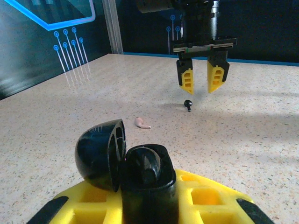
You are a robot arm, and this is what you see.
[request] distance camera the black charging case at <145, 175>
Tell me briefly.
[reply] About 0.059 m from the camera.
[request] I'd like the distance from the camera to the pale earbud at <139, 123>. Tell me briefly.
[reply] 0.328 m, roughly.
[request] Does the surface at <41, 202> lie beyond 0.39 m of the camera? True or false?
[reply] false
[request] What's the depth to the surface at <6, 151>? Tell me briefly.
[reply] 0.306 m or so.
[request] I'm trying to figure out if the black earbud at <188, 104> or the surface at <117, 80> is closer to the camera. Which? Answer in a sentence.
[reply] The nearer one is the black earbud at <188, 104>.
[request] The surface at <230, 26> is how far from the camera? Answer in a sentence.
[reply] The camera is 0.582 m from the surface at <230, 26>.
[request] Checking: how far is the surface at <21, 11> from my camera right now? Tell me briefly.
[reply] Estimated at 0.497 m.
